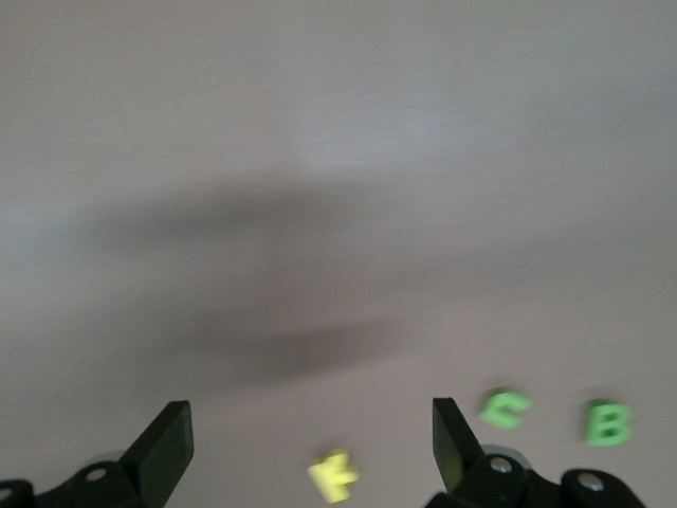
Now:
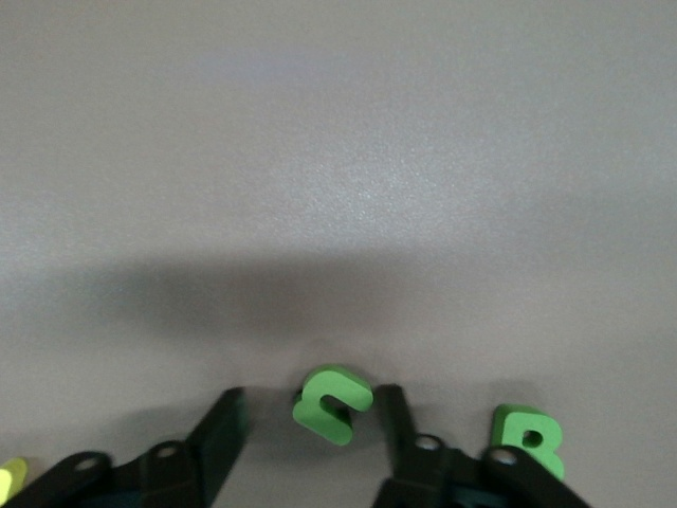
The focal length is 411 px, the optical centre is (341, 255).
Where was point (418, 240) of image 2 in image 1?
[395, 346]
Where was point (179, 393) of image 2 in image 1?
[261, 436]
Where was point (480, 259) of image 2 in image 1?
[433, 354]
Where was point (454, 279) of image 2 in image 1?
[418, 367]
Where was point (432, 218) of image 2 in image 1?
[403, 333]
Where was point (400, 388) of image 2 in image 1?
on the gripper
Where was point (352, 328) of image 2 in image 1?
[359, 397]
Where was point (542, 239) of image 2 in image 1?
[470, 341]
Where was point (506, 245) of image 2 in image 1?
[448, 345]
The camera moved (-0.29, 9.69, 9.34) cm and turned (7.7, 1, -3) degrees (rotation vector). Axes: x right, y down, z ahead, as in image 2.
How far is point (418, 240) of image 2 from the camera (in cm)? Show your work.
Match in image 1: (395, 346)
Lens distortion: small
With the camera's turn undone = (395, 346) rotated by (-7.7, -1, 3) degrees = (383, 408)
Disparity in y = 408 - 240 = 168 px
Pixels from centre = 408 - 255 = 153 px
Depth = (focal length * move down - pixels from centre * move ahead) / disparity = (411 * 9.69 - 153 * 9.34) / 168 = (3982.59 - 1429.02) / 168 = 2553.57 / 168 = 15.2 cm
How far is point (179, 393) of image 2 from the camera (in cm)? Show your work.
Match in image 1: (261, 436)
Lens distortion: small
With the camera's turn undone = (261, 436) rotated by (-7.7, -1, 3) degrees = (236, 502)
Disparity in y = 502 - 393 = 109 px
Pixels from centre = 502 - 255 = 247 px
Depth = (focal length * move down - pixels from centre * move ahead) / disparity = (411 * 9.69 - 247 * 9.34) / 109 = (3982.59 - 2306.98) / 109 = 1675.61 / 109 = 15.4 cm
